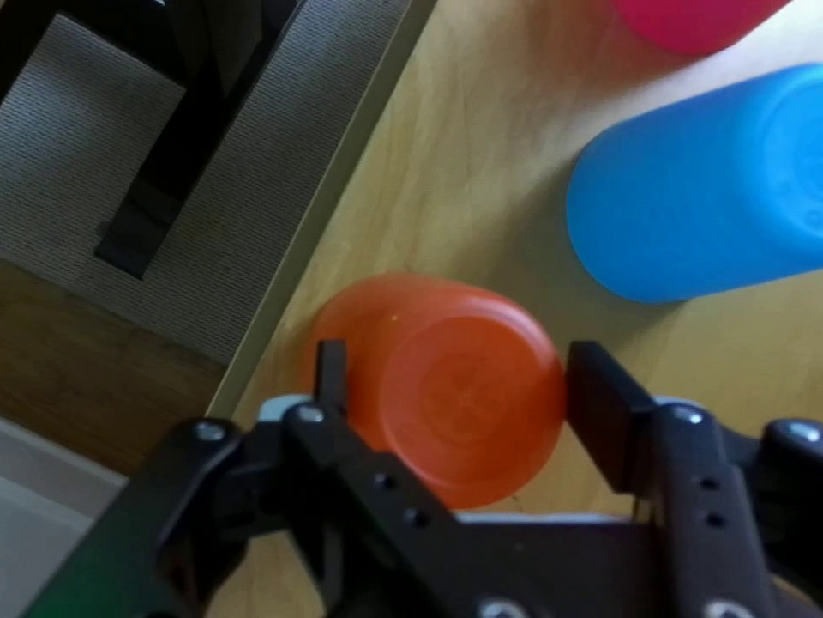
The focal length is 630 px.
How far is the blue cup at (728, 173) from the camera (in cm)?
19.0
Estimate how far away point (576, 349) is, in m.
0.157
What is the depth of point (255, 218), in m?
1.000
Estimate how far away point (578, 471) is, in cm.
25.2
